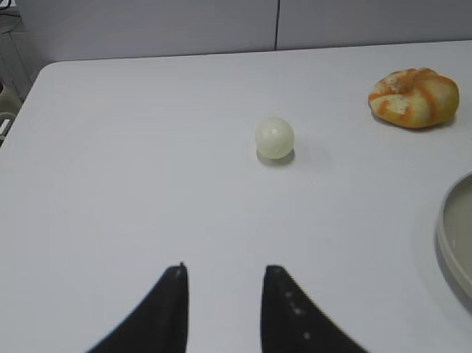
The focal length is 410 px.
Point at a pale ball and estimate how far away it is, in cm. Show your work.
Location: (274, 138)
Endpoints: (274, 118), (274, 160)
Size in the image = 160 − 118 = 42 px
True size ≈ 4.6 cm
Distance from the camera = focal length × true size ÷ size in the image = 410 × 4.6 ÷ 42 = 44.9 cm
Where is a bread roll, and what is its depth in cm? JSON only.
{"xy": [412, 98], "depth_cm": 47.4}
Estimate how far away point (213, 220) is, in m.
0.416
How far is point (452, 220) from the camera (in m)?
0.379
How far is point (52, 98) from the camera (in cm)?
59.0
